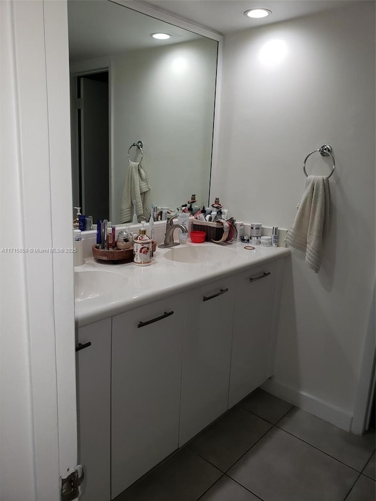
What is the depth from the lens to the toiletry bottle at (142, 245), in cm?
180.7
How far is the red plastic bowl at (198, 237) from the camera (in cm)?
228.5
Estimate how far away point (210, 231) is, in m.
2.305
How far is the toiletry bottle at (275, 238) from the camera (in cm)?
224.8
